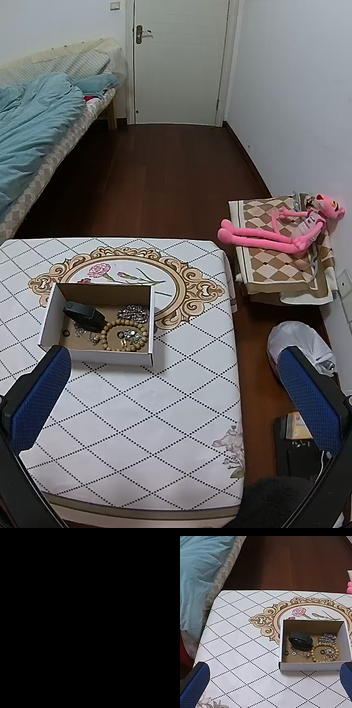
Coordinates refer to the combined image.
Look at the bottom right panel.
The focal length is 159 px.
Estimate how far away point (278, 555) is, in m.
1.52
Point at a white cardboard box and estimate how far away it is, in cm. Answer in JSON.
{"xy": [314, 666], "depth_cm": 35.8}
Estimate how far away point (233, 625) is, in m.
0.50
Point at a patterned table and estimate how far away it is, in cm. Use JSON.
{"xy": [247, 686], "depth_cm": 38.0}
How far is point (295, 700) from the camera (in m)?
0.35
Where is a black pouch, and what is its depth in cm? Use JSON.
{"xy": [300, 640], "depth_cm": 40.3}
